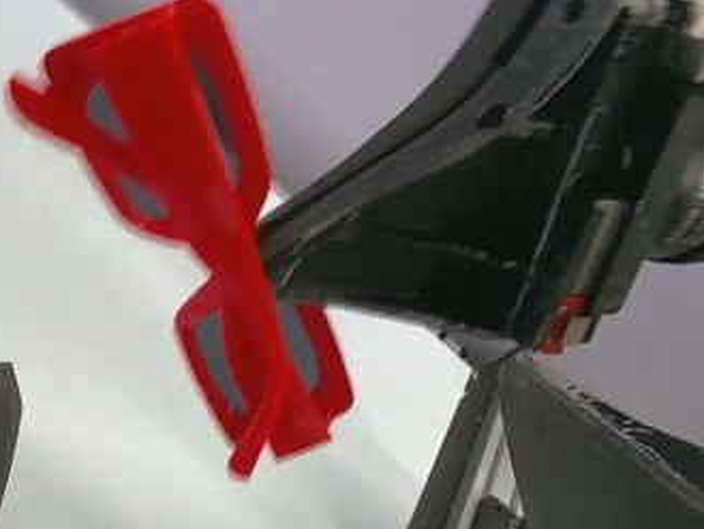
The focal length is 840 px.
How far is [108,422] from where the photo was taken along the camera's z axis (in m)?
0.574

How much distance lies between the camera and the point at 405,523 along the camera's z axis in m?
0.691

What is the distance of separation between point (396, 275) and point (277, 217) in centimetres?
3.8

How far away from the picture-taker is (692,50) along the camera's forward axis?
0.215m

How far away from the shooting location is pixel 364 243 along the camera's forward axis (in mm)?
236

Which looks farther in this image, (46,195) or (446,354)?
(446,354)

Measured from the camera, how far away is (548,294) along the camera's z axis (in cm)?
23.6

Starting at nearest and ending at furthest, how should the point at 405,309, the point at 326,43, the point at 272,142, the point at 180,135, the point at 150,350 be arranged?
the point at 180,135, the point at 405,309, the point at 150,350, the point at 326,43, the point at 272,142

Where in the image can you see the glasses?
(206,243)

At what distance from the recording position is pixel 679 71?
0.712 feet

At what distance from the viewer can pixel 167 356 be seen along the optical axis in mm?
640

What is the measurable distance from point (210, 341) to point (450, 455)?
1.884ft

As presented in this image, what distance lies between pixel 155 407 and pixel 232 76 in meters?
0.449

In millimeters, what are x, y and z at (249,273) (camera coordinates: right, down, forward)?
(-27, 2, 217)

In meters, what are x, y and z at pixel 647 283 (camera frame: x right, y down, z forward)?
(0.286, 0.019, 0.847)

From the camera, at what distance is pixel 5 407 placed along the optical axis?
13.6 centimetres

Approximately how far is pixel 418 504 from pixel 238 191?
0.561m

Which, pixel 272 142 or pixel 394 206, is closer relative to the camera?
pixel 394 206
